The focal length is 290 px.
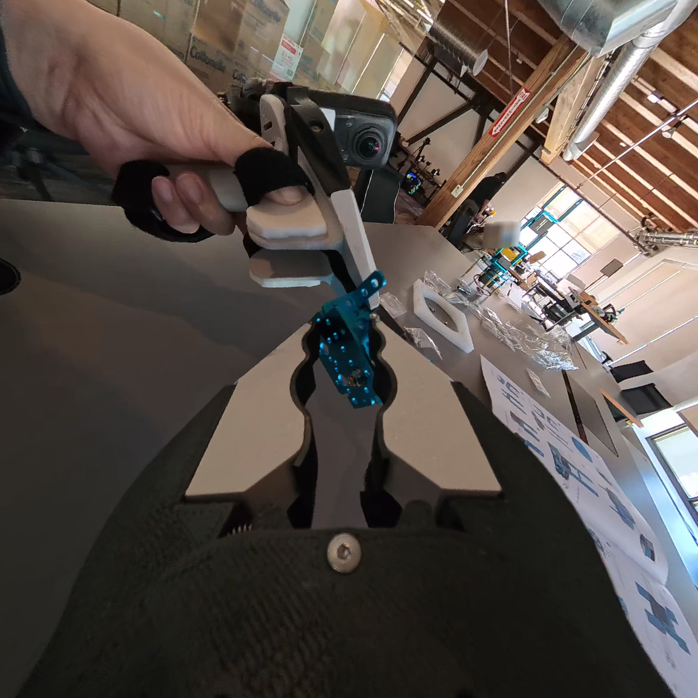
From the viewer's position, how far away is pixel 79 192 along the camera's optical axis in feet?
5.09

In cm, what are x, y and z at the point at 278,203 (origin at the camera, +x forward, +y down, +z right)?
(15.5, -7.7, -3.7)

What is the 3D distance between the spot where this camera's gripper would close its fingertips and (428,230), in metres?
0.95

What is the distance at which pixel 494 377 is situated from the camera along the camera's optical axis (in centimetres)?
47.0

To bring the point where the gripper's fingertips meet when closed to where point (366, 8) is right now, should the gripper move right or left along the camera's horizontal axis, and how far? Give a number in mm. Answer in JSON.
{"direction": "right", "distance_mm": 159}

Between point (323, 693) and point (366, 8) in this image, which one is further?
point (366, 8)

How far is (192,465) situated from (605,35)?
12.130 ft

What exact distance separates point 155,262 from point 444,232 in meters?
4.86

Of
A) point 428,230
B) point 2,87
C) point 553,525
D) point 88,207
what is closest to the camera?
point 553,525

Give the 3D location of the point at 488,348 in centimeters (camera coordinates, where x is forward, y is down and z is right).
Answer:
(55.2, 0.0, 26.3)

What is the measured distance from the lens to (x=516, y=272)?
4206 millimetres

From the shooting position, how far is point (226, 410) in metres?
0.08

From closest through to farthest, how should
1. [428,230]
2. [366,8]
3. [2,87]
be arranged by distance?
1. [2,87]
2. [428,230]
3. [366,8]

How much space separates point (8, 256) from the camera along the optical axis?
0.17 metres

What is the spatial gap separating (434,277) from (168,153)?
0.56m

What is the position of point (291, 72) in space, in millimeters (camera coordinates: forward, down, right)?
(2560, -2417, -507)

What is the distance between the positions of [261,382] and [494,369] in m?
0.49

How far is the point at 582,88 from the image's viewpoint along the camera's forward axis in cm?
388.2

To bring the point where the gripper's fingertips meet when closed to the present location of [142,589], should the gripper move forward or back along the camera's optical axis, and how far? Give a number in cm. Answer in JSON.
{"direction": "back", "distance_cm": 10.4}

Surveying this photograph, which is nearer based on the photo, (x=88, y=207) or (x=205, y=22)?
(x=88, y=207)

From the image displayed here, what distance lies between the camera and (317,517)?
173 millimetres

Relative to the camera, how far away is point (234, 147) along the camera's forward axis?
15.0 centimetres

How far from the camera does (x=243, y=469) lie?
0.07 m

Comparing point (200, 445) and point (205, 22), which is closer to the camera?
point (200, 445)

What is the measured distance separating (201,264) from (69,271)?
0.09 m

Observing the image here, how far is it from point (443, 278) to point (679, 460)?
5.33 m

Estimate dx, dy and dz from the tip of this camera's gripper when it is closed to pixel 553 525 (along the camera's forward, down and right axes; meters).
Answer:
(-0.096, 0.048, 0.042)
